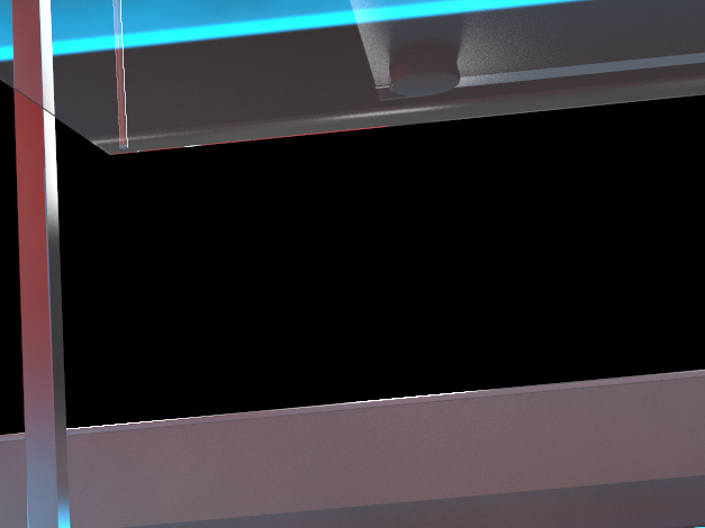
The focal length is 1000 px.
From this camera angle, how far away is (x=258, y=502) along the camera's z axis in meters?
1.50

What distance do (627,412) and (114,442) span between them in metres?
0.77

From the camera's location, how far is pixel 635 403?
146 cm

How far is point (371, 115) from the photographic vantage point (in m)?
0.82

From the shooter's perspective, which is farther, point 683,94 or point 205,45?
point 683,94

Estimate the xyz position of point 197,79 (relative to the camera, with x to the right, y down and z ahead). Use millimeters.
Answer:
(-107, -129, 704)

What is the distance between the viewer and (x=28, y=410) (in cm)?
84

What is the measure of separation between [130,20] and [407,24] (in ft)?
0.55

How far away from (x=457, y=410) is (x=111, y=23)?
1.01 meters

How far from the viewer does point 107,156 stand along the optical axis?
8.07ft

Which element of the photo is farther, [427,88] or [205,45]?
[427,88]

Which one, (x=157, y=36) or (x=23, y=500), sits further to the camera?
(x=23, y=500)

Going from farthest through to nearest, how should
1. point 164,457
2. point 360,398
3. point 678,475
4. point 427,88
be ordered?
point 360,398
point 164,457
point 678,475
point 427,88

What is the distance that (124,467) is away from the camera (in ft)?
5.04

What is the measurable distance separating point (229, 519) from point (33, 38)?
4.03ft

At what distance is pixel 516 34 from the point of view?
2.16 feet

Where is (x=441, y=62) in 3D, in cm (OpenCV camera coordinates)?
(6, -14, 70)

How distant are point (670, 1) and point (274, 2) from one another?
249mm

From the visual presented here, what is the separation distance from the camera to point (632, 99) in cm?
82

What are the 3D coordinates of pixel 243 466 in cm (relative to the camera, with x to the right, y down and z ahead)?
(-16, 30, 151)

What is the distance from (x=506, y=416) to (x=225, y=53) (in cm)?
95

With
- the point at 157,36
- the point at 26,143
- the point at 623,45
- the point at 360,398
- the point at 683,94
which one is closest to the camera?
the point at 157,36

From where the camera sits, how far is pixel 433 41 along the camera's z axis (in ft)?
2.17
